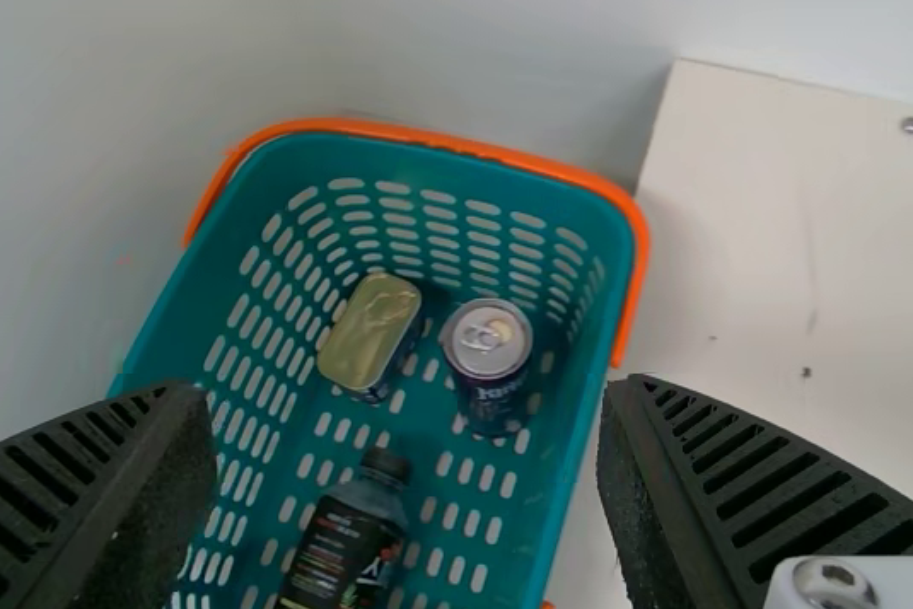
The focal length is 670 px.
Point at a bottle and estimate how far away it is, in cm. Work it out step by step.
Position in the image: (350, 546)
Edge pixels: (299, 546), (384, 587)
Apparent size = √((384 - 299)² + (587 - 546)²) = 94 px
Real size ≈ 6.5 cm
Depth = focal length × real size / apparent size = 670 × 6.5 / 94 = 46.3 cm
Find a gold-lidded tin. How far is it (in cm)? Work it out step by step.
Position in the image: (372, 338)
Edge pixels: (345, 389), (403, 280)
Apparent size = √((403 - 345)² + (389 - 280)²) = 123 px
Real size ≈ 10.4 cm
Depth = focal length × real size / apparent size = 670 × 10.4 / 123 = 56.7 cm
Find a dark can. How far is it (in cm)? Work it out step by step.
Position in the image: (487, 338)
Edge pixels: (451, 367), (526, 367)
Apparent size = 526 - 451 = 75 px
Real size ≈ 4.6 cm
Depth = focal length × real size / apparent size = 670 × 4.6 / 75 = 41.1 cm
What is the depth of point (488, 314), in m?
0.421
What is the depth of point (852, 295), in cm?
41.8
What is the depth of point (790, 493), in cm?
8.4
